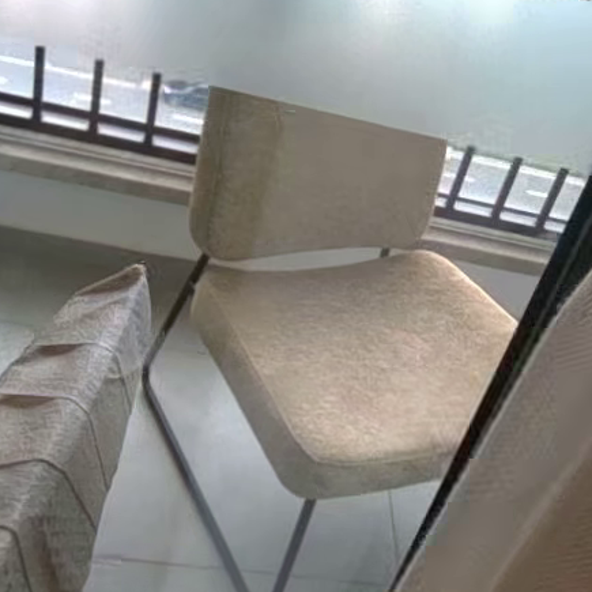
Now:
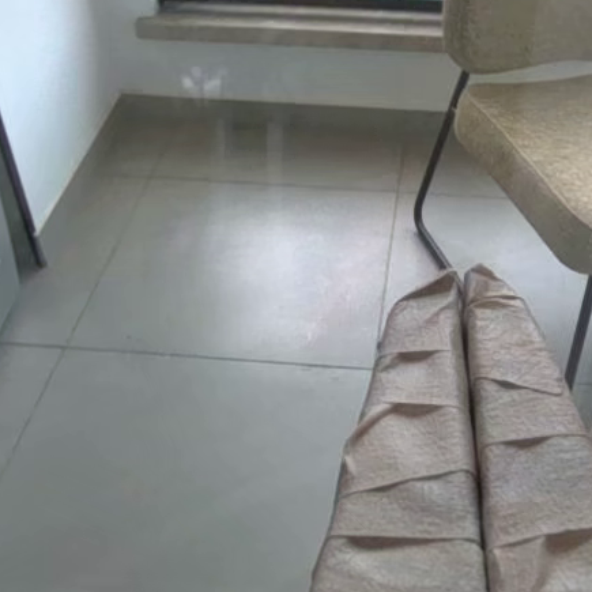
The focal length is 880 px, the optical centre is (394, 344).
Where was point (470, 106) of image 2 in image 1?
[208, 297]
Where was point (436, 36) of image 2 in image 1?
[183, 190]
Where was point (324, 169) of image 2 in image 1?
[50, 310]
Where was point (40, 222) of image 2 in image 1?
out of view
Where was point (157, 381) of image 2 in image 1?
out of view
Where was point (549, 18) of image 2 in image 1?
[294, 216]
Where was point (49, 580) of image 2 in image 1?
out of view
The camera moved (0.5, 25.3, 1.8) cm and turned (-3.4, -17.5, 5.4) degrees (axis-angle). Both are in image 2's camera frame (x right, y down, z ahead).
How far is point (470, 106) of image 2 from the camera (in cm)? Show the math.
Match in image 1: (208, 297)
Lens distortion: small
Without the rotation = (208, 297) rotated by (3.4, 17.5, -5.4) degrees = (473, 250)
Disparity in y = 250 − 106 = 144 px
Pixels from centre = 250 − 344 = -94 px
Depth = (focal length × move down − pixels from centre × move ahead) / disparity = (880 × 25.3 − (-94) × 1.8) / 144 = (22264 − (-169.2)) / 144 = 22433.2 / 144 = 155.8 cm
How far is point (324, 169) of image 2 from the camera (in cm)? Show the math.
Match in image 1: (50, 310)
Lens distortion: small
Without the rotation = (50, 310) rotated by (3.4, 17.5, -5.4) degrees = (330, 280)
Disparity in y = 280 − 169 = 111 px
Pixels from centre = 280 − 344 = -64 px
Depth = (focal length × move down − pixels from centre × move ahead) / disparity = (880 × 25.3 − (-64) × 1.8) / 111 = (22264 − (-115.2)) / 111 = 22379.2 / 111 = 201.6 cm
